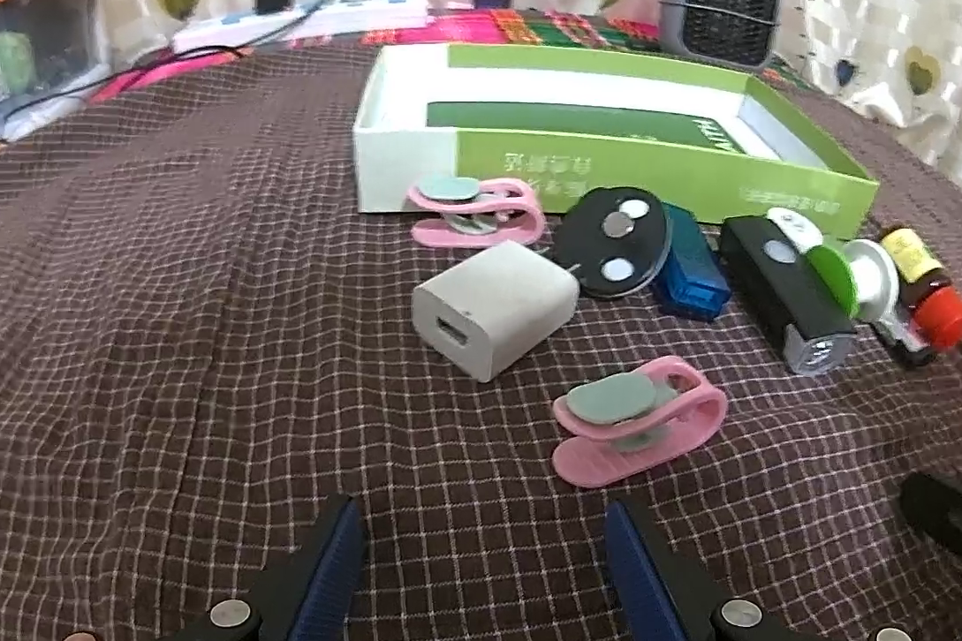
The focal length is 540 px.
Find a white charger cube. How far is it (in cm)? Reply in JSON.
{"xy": [495, 306], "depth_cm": 15.0}
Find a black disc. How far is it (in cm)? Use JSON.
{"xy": [614, 240], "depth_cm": 18.1}
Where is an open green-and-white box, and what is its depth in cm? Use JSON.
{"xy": [609, 165], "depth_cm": 19.5}
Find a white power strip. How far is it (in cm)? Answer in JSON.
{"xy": [314, 25], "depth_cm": 42.2}
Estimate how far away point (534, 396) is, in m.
0.151
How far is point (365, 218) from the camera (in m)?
0.206
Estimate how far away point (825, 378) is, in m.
0.163
